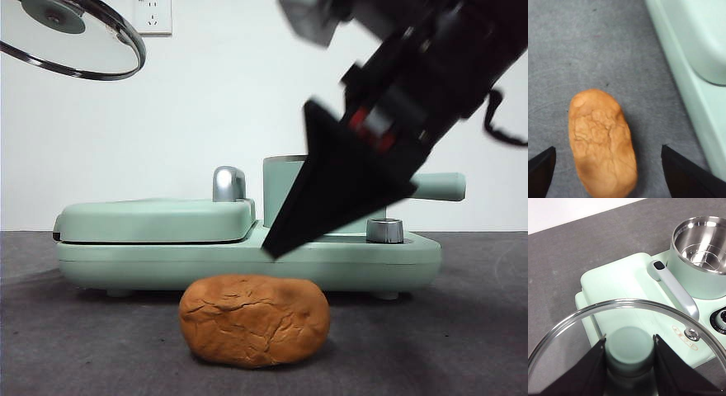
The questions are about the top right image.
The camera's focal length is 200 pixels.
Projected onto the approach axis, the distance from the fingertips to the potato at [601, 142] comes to one inch.
